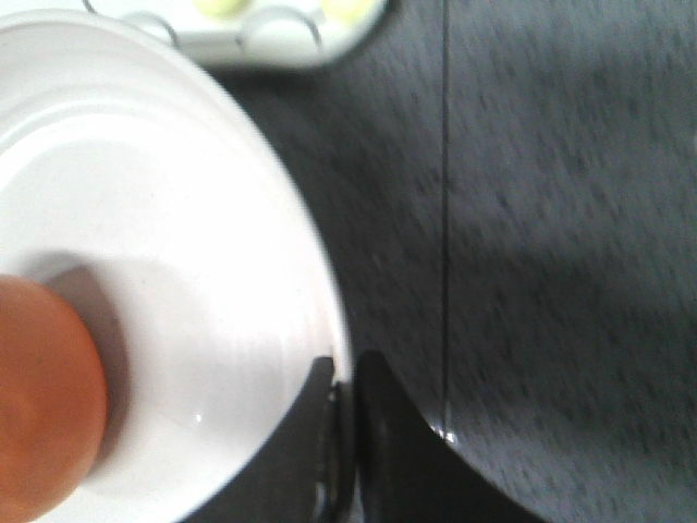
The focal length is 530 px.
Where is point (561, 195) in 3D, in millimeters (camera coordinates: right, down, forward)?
(73, -18, 181)

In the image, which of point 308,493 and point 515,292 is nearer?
point 308,493

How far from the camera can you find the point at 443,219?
0.620 ft

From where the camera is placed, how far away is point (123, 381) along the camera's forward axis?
0.165 metres

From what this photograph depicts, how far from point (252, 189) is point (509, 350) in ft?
0.335

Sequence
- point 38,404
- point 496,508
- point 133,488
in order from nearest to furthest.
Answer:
point 496,508, point 38,404, point 133,488

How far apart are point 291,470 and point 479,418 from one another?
0.126 meters

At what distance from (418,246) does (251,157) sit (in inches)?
2.91

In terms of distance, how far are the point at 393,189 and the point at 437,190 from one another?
16 millimetres

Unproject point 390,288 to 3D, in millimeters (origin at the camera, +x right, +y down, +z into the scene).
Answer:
(16, 14, 192)

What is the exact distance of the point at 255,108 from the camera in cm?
20.6

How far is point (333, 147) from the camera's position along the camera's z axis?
0.199 metres

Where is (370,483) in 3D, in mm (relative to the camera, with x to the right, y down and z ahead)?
(4, 37, 84)

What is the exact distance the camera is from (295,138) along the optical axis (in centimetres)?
20.2

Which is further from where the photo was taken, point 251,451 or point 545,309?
point 545,309

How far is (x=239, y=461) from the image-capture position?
147 mm

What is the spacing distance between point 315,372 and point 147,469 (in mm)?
86

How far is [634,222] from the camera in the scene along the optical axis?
176 millimetres

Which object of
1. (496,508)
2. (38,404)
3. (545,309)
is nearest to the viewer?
(496,508)

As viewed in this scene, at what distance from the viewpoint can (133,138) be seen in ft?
0.516

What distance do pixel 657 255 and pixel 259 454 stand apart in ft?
0.496

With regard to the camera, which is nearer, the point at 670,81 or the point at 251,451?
the point at 251,451

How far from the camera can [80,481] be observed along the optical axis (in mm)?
150
